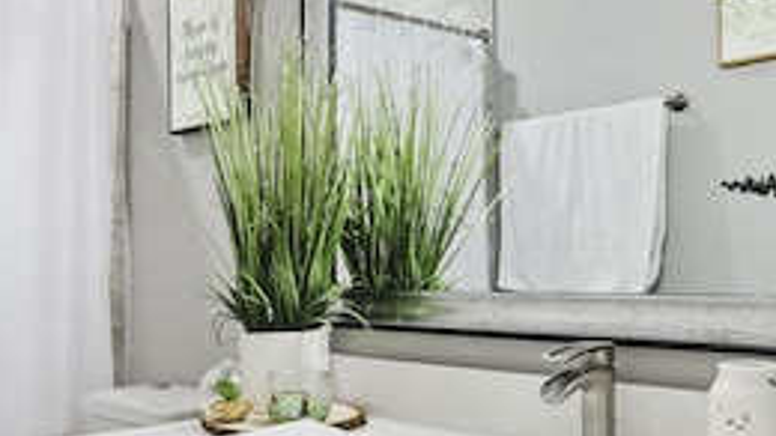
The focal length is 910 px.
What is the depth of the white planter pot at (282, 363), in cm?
153.9
